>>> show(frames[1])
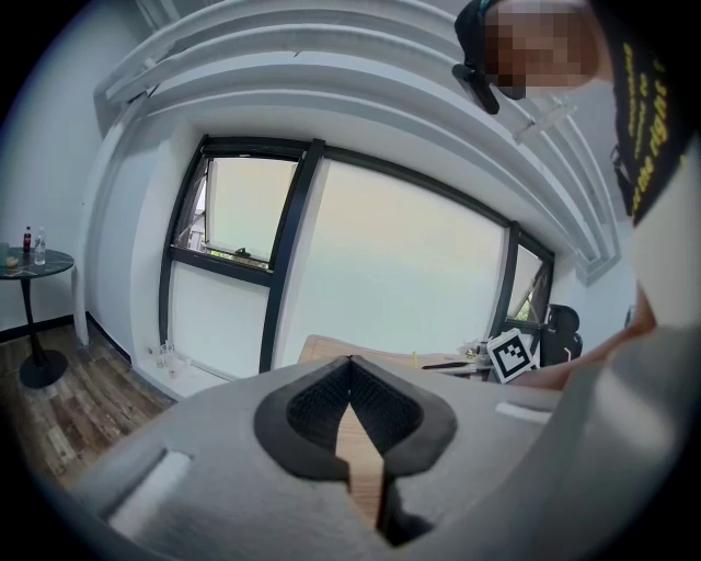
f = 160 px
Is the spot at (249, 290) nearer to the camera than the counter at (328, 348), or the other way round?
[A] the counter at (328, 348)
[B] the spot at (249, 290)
A

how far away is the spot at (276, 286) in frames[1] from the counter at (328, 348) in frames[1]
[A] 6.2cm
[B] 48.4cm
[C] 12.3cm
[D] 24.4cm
B

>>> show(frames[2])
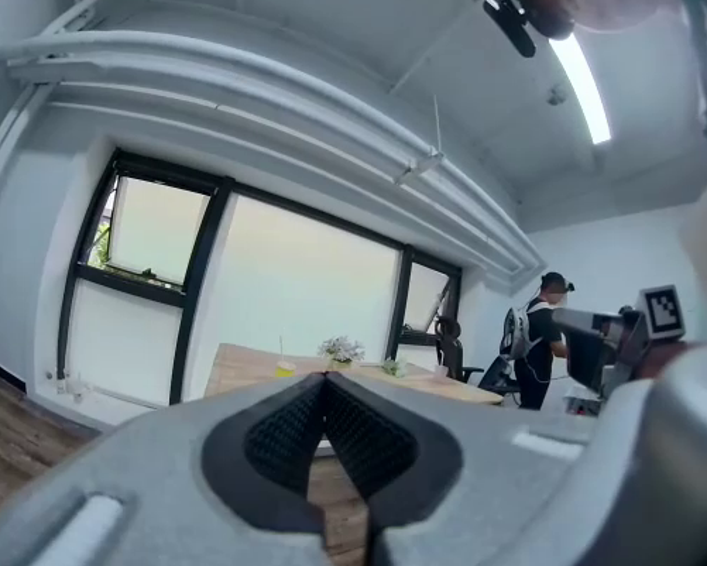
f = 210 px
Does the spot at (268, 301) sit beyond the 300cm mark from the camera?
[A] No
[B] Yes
A

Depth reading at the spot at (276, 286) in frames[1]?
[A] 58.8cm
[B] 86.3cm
B

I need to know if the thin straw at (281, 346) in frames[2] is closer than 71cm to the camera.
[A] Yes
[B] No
B

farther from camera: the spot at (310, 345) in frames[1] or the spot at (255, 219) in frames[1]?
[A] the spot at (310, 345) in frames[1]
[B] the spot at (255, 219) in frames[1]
B

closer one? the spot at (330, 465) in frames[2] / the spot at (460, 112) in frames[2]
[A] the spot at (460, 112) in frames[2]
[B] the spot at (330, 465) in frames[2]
B

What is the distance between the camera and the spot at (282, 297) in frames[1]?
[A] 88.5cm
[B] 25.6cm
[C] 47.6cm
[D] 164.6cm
A

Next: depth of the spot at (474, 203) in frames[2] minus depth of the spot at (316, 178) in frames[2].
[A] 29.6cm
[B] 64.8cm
A

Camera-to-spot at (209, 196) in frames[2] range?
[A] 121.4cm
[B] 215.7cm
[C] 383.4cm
A

